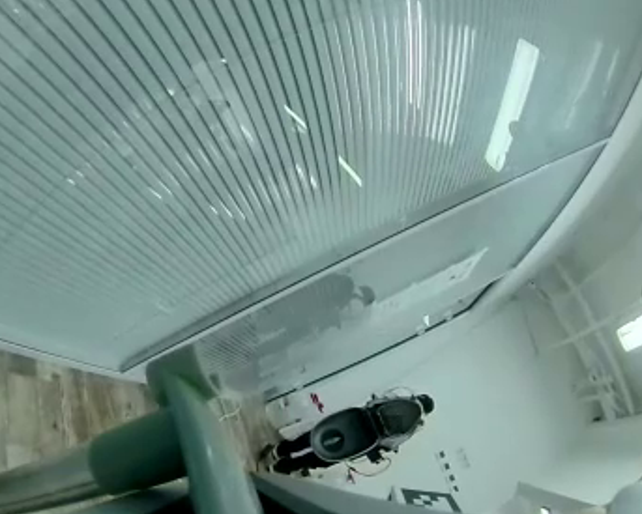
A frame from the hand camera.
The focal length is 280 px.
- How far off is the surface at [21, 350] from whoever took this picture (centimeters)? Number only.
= 44.5
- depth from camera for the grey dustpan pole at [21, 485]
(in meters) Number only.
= 0.043
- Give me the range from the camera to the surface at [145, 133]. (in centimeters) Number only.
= 39.3
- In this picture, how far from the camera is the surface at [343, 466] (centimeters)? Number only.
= 237.5
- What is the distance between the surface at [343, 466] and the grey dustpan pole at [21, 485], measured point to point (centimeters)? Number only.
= 306.8
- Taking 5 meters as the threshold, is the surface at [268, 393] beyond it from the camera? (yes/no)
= No.
